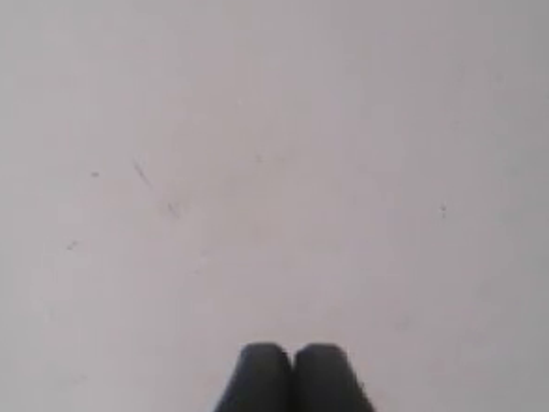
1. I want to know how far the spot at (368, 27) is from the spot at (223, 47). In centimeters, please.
4.8 centimeters
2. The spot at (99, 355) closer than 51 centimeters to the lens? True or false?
true
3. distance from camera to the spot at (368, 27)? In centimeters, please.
29.8 centimeters
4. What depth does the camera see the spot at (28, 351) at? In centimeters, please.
32.1 centimeters
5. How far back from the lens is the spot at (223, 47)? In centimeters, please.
30.0 centimeters
